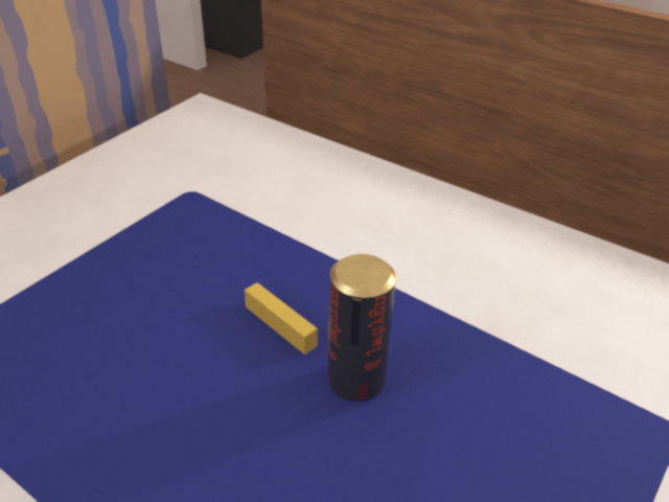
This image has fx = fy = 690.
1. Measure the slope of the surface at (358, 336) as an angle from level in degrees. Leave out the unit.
90
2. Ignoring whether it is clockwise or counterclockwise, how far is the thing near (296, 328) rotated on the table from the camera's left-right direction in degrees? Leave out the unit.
46
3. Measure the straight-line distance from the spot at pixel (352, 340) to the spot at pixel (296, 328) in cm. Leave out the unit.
10.1
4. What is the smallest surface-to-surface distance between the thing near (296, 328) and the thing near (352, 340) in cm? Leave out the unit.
3.0
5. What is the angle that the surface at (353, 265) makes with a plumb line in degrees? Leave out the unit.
90
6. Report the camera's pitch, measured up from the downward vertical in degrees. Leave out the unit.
51
